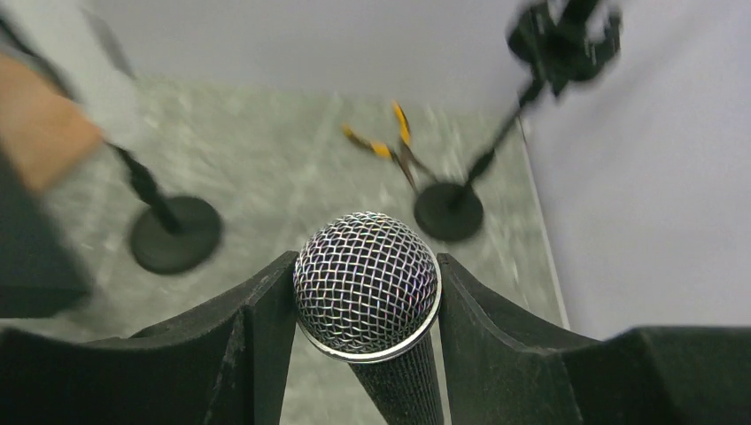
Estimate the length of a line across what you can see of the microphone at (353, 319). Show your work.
Actual size ≈ 4.4 cm
Edge pixels: (298, 320), (434, 318)
Apparent size = √((434 − 298)² + (320 − 318)²) = 136 px
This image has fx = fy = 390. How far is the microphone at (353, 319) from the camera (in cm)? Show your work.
Depth = focal length × actual size / apparent size = 390 × 4.4 / 136 = 12.6 cm
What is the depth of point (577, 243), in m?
0.584
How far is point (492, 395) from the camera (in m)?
0.069
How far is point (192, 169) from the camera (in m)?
0.543
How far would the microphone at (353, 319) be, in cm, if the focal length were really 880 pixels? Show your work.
Depth = focal length × actual size / apparent size = 880 × 4.4 / 136 = 28.5 cm
